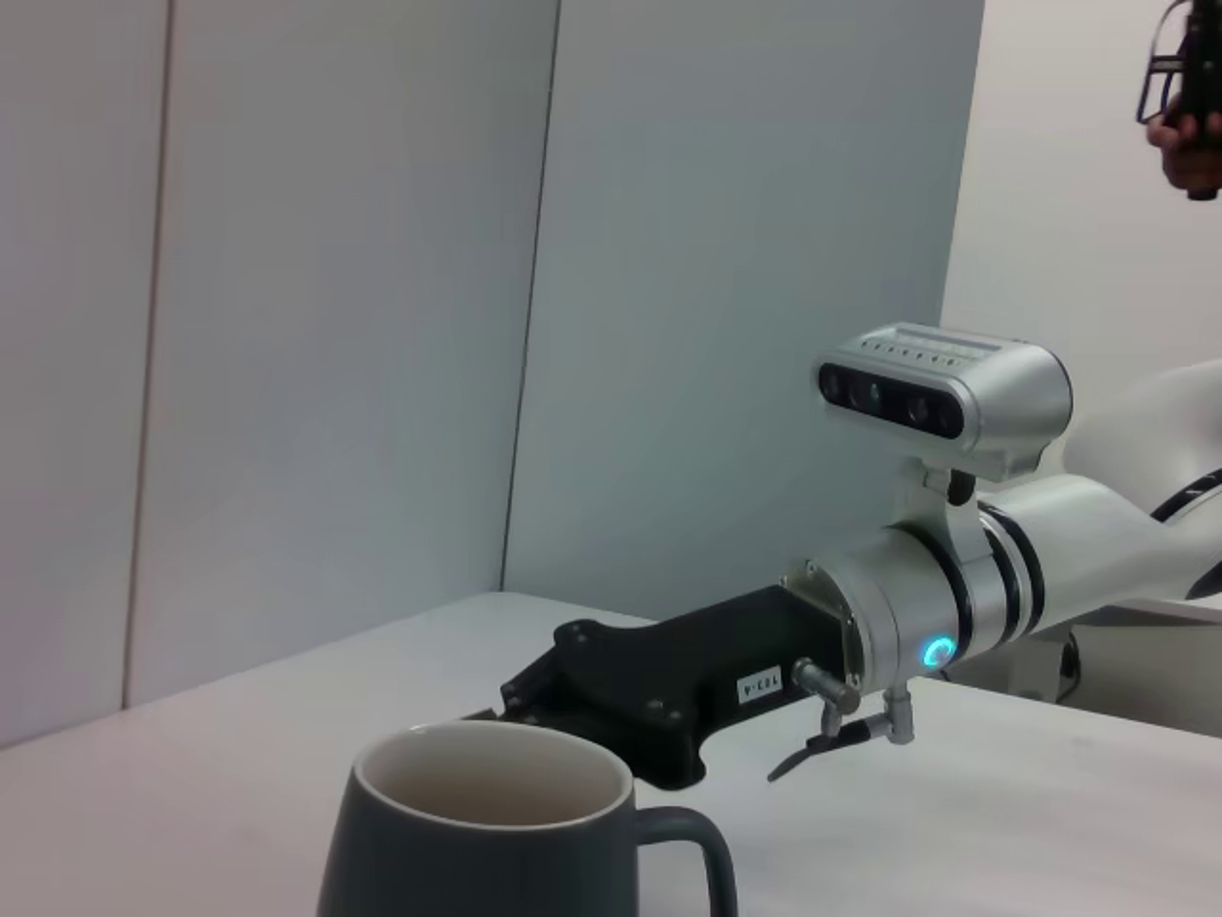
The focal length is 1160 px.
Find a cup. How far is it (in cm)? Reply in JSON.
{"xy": [482, 845], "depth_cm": 29.3}
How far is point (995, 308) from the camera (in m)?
2.28
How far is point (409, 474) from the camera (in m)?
0.78
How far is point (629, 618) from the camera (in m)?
0.90
